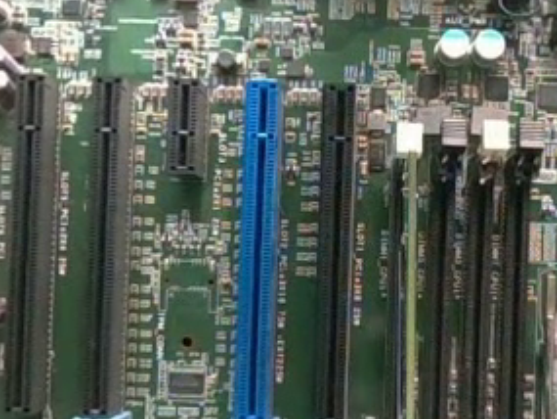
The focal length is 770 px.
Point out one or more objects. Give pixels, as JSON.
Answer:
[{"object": "ram", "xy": [413, 357]}]

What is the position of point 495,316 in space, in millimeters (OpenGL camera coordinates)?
(59, -29, -202)

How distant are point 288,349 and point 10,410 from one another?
7.4cm

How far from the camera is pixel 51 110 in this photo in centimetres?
21.6

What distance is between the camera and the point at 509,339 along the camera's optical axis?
0.200 meters

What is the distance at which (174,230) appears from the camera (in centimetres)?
21.5

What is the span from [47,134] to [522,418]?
14.8cm

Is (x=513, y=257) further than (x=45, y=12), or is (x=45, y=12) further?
(x=45, y=12)

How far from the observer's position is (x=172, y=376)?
0.211 meters

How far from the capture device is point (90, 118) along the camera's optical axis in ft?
0.724

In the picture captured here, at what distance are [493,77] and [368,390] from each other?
92 mm

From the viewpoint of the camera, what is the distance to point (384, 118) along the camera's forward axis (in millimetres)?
211

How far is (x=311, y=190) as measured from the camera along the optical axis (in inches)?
8.35

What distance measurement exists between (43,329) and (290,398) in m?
0.068

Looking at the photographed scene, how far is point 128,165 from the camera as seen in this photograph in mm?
216

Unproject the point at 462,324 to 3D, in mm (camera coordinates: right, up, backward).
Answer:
(50, -31, -203)

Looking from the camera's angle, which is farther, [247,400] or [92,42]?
[92,42]
